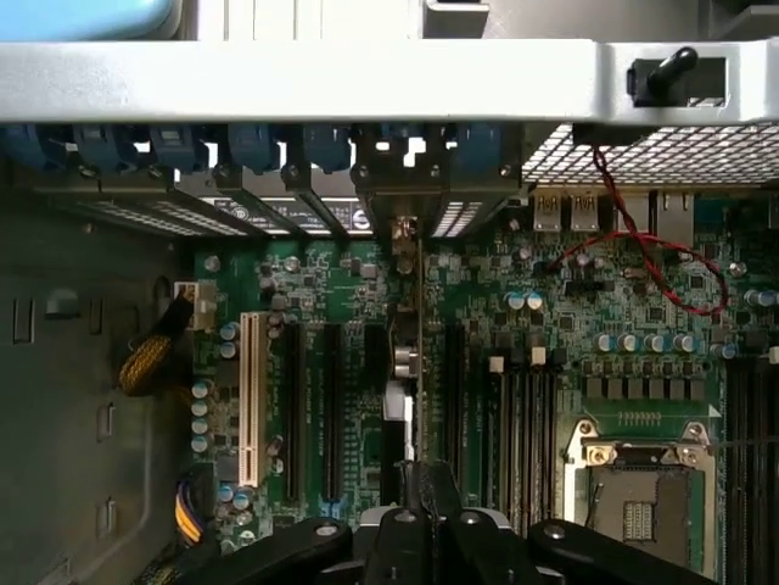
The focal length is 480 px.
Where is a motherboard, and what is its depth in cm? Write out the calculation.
Location: (577, 399)
Edges: (192, 388), (768, 388)
Apparent size = 768 - 192 = 576 px
Actual size ≈ 29.2 cm
Depth = focal length · actual size / apparent size = 480 · 29.2 / 576 = 24.3 cm
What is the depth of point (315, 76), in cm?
9.7
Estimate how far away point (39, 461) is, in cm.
15.6
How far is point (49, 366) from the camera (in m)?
0.16
